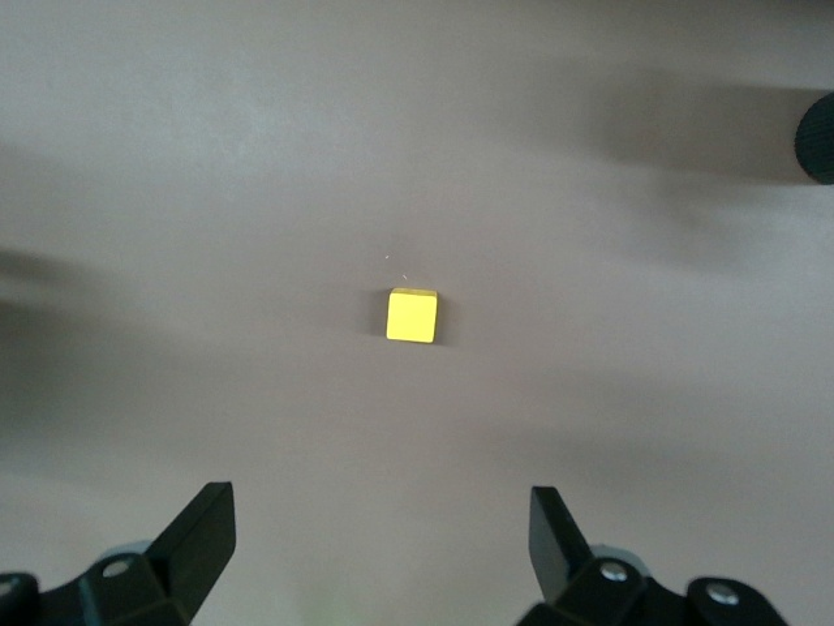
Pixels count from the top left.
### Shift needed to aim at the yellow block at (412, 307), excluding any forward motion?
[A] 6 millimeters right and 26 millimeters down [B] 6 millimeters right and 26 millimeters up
B

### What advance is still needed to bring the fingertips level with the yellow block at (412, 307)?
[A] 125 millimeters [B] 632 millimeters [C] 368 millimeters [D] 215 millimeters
C

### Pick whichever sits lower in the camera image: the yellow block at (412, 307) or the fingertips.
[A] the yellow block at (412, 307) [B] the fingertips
B

